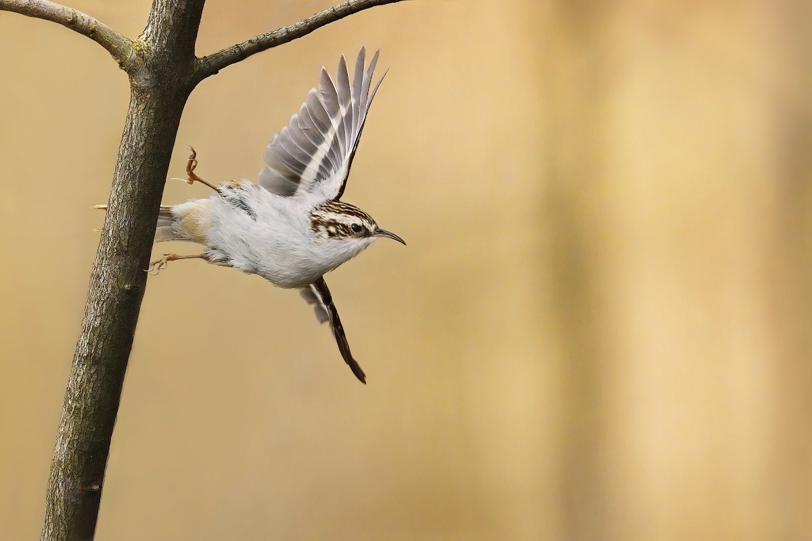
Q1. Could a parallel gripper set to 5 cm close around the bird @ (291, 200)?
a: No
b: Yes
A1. a: No

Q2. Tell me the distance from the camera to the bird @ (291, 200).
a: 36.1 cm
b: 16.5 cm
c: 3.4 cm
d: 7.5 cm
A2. a: 36.1 cm

